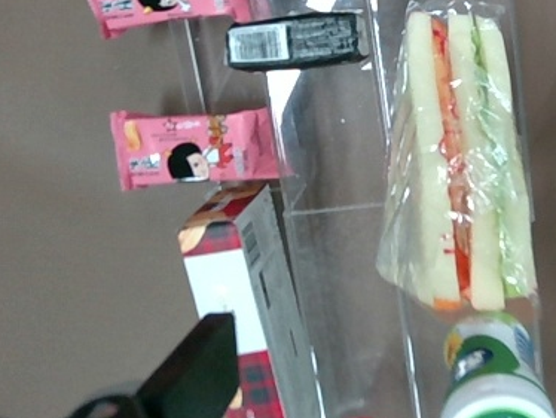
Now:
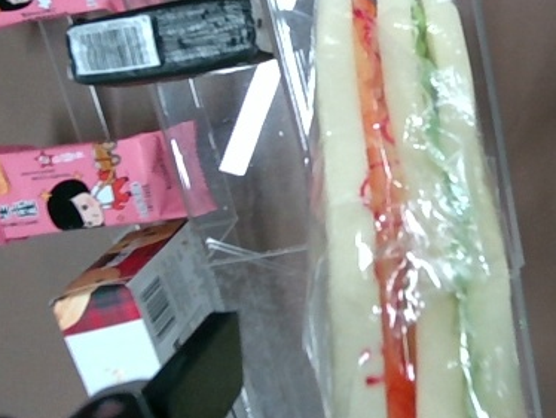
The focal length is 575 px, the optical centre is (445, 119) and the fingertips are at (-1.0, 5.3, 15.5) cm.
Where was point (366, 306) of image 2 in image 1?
[444, 210]
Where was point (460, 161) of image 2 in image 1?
[501, 133]
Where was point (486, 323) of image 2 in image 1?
[515, 229]
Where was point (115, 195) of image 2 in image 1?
[220, 157]
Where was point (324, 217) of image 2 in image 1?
[416, 160]
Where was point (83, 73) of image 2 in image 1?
[235, 61]
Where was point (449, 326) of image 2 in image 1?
[492, 228]
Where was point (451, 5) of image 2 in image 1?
[498, 31]
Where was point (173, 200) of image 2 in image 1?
[263, 163]
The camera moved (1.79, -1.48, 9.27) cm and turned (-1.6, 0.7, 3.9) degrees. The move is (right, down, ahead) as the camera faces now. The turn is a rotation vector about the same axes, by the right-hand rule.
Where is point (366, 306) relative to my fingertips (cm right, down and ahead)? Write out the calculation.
In image 1: (444, 210)
Lens distortion: small
Without the rotation = (444, 210) rotated by (1.6, -0.7, -3.9) degrees = (443, 194)
Disparity in y = 194 - 306 = -112 px
Pixels from centre = 194 - 119 = 75 px
Depth = (focal length * move down - pixels from centre * move ahead) / disparity = (575 * (-1.48) - 75 * 9.27) / (-112) = (-851 - 695.25) / (-112) = -1546.25 / (-112) = 13.8 cm
Right of the camera = (x - centre x) * depth / focal length = (366 - 445) * 13.8 / 575 = -1.9 cm
Down from the camera = (y - centre y) * depth / focal length = (306 - 119) * 13.8 / 575 = 4.5 cm
Offset = (right, down, depth) - fingertips = (-1.9, 4.5, 13.8) - (-1.0, 5.3, 15.5) = (-0.9, -0.8, -1.7) cm
Between the fingers? maybe
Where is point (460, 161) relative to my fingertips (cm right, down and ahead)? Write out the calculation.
In image 1: (501, 133)
Lens distortion: small
Without the rotation = (501, 133) rotated by (1.6, -0.7, -3.9) degrees = (494, 113)
Disparity in y = 113 - 161 = -48 px
Pixels from centre = 113 - 119 = -6 px
Depth = (focal length * move down - pixels from centre * move ahead) / disparity = (575 * (-1.48) - (-6) * 9.27) / (-48) = (-851 - (-55.62)) / (-48) = -795.38 / (-48) = 16.6 cm
Right of the camera = (x - centre x) * depth / focal length = (460 - 445) * 16.6 / 575 = 0.4 cm
Down from the camera = (y - centre y) * depth / focal length = (161 - 119) * 16.6 / 575 = 1.2 cm
Offset = (right, down, depth) - fingertips = (0.4, 1.2, 16.6) - (-1.0, 5.3, 15.5) = (1.4, -4.1, 1.1) cm
Between the fingers? no
